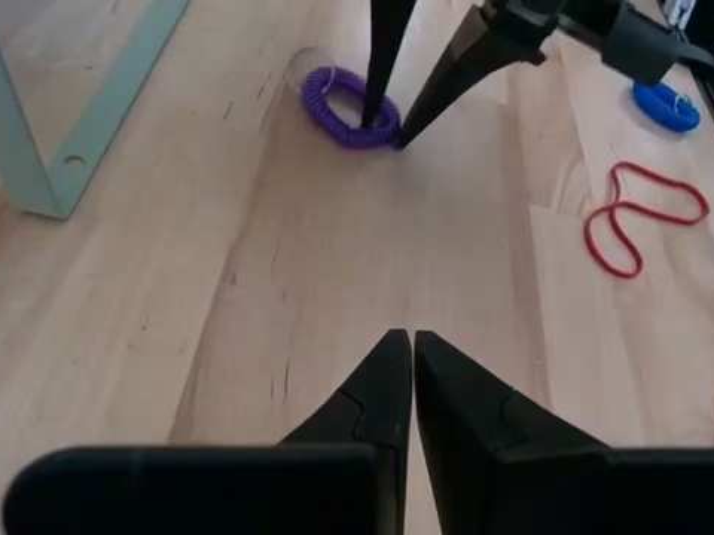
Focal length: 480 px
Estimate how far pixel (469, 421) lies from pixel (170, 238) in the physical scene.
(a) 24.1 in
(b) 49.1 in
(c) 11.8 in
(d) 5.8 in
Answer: d
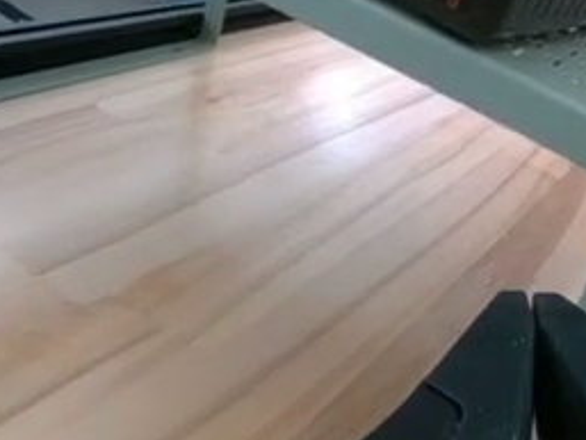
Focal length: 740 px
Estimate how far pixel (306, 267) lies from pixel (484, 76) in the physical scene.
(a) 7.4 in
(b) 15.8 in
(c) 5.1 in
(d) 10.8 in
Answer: a
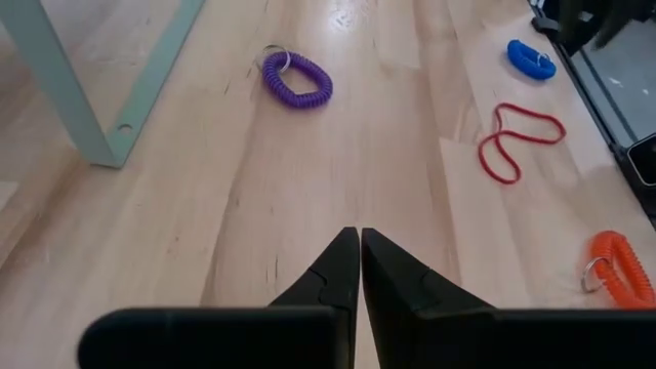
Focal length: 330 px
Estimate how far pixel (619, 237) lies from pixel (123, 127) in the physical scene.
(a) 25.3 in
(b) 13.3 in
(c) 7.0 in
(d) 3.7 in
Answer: b
